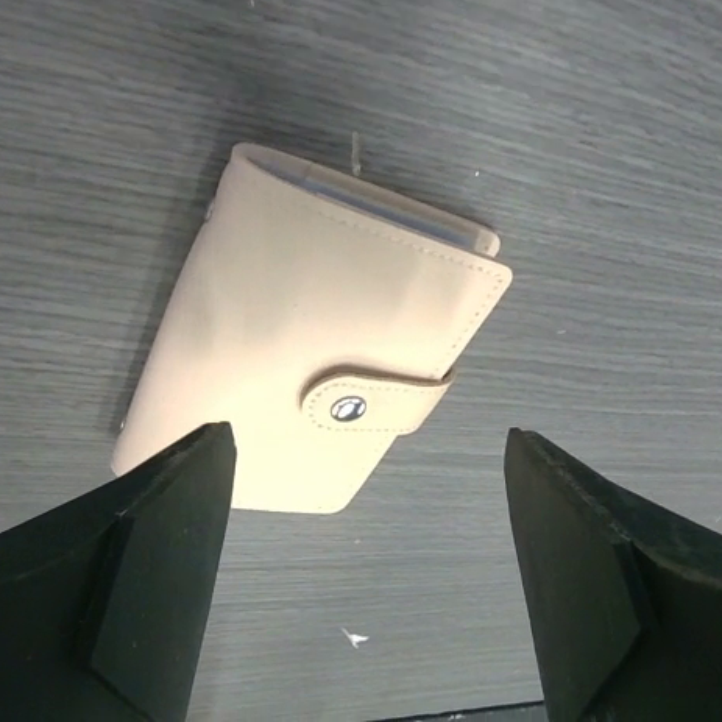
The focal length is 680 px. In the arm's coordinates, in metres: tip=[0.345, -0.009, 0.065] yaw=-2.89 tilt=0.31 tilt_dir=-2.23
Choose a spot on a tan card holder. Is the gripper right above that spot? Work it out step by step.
Tan card holder: at (339, 289)
Spot straight below the gripper: (333, 338)
Offset right in the image ≈ 0.002 m
Offset up in the image ≈ 0.015 m
Image right, in the arm's axes = (cos(yaw), sin(yaw)) = (cos(-2.89), sin(-2.89)) = (-0.969, -0.249)
Image up, in the arm's axes = (-sin(yaw), cos(yaw)) = (0.249, -0.969)
Move = offset right · image right + offset up · image up = 0.002 · (-0.969, -0.249) + 0.015 · (0.249, -0.969) = (0.002, -0.015) m
New position = tip + move = (0.345, -0.009) + (0.002, -0.015) = (0.347, -0.024) m
Distance to move = √(0.002² + (-0.015)²) = 0.015 m
Lined up (within 0.02 m)? 0.015 < 0.02, so yes
